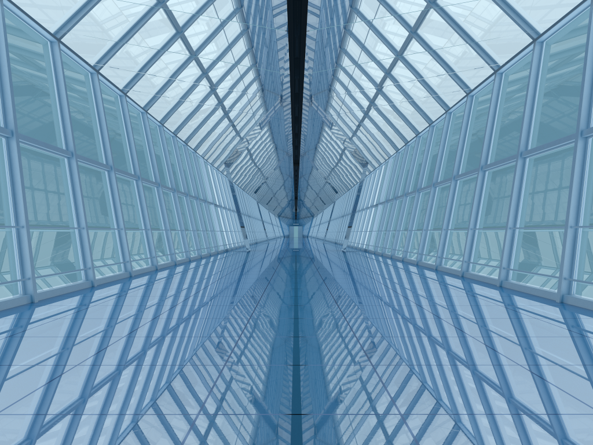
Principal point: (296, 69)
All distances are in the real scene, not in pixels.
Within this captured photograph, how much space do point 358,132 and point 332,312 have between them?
408 inches

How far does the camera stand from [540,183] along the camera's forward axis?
101 feet

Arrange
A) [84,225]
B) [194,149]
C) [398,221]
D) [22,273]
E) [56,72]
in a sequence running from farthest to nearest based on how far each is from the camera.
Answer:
[194,149], [398,221], [56,72], [84,225], [22,273]

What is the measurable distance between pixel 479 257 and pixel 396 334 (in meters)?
24.0

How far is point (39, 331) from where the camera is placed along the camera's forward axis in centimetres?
449

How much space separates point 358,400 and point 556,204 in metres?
33.1

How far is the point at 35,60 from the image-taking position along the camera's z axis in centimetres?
3859

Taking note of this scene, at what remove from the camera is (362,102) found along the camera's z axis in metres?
11.9

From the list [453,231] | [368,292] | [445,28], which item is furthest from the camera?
[453,231]

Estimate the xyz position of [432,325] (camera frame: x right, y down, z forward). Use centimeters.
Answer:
(133, 250, 480)

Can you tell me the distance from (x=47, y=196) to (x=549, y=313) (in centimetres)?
3136

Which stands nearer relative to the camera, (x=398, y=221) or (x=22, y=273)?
(x=22, y=273)

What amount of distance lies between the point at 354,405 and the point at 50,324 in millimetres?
3623

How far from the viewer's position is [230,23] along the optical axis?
23.1 ft

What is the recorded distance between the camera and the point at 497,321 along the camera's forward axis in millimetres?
4990

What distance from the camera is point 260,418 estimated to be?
7.86 ft

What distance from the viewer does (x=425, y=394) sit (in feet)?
8.99

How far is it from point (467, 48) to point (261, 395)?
25.4 feet

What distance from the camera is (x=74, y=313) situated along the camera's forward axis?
5528 millimetres

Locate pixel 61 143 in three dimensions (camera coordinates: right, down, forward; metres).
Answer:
(-15.56, 4.91, 32.41)

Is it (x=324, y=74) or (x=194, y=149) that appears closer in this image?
(x=324, y=74)

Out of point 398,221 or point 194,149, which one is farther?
point 194,149

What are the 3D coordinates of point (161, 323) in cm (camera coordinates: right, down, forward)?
(-136, 254, 492)
